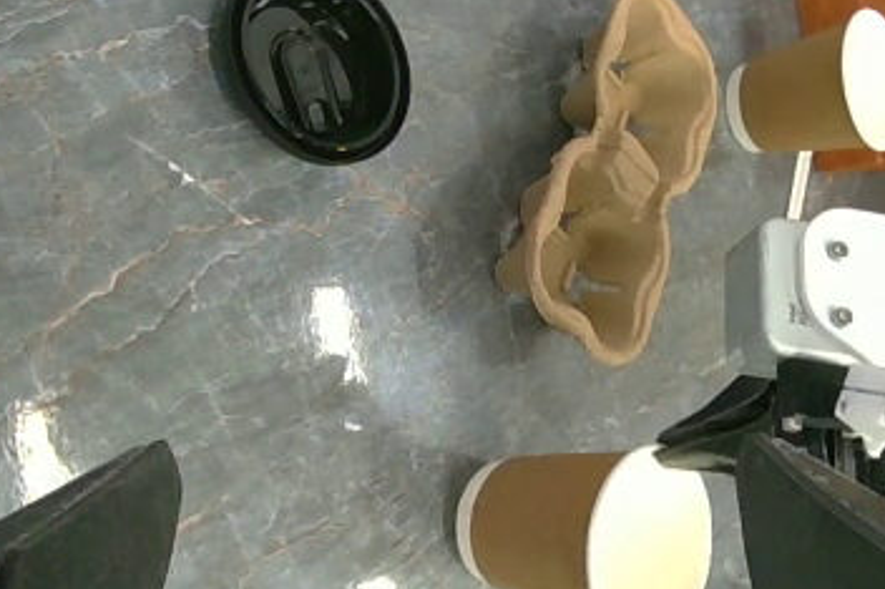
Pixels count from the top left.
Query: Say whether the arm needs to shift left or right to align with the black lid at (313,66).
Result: Confirmed: left.
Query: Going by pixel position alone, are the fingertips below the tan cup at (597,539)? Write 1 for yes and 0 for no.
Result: 0.
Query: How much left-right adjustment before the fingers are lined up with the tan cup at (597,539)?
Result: Just about 56 mm to the right.
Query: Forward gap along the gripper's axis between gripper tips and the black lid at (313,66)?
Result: Approximately 280 mm.
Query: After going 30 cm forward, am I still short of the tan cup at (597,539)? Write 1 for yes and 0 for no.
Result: 0
